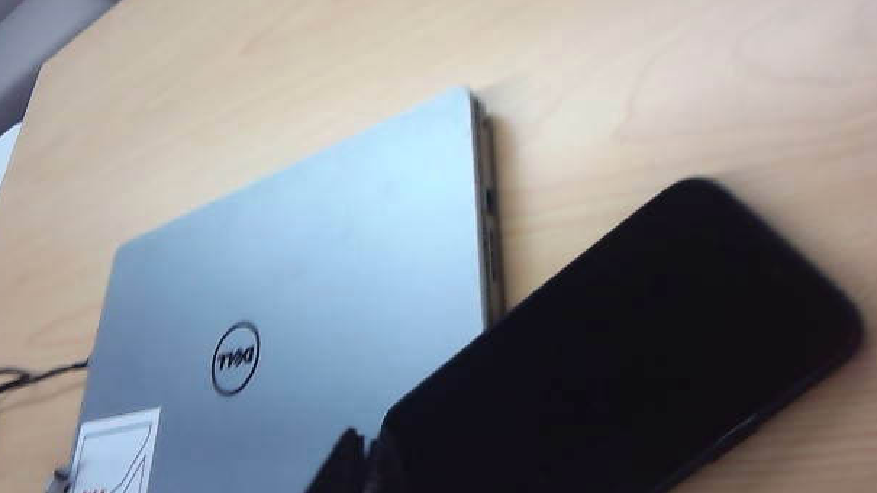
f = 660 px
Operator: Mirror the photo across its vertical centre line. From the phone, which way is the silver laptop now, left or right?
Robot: right
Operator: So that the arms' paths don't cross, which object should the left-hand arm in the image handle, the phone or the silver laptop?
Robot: the silver laptop
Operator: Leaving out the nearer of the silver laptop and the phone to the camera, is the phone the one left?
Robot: no
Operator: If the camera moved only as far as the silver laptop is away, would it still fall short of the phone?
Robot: no
